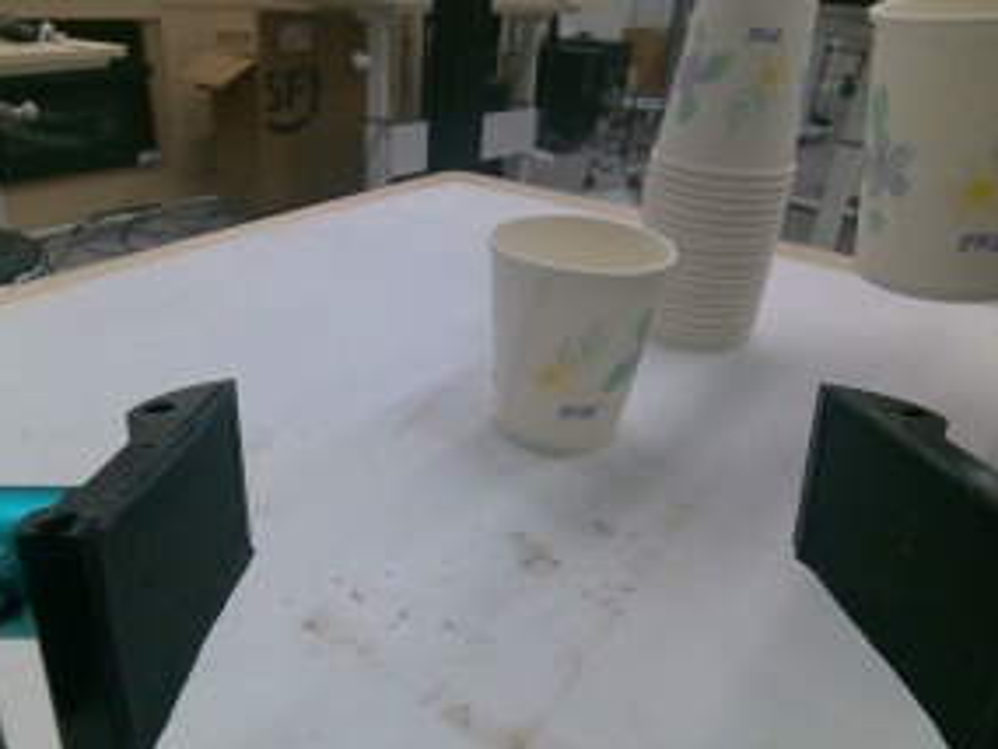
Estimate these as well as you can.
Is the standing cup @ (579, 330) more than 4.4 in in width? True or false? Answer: false
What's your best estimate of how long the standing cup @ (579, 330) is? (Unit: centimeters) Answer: 10.0 cm
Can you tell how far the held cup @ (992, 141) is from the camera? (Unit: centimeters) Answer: 20.5 cm
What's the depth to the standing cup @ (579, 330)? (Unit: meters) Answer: 0.275 m
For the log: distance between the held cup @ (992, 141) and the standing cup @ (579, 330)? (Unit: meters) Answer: 0.131 m
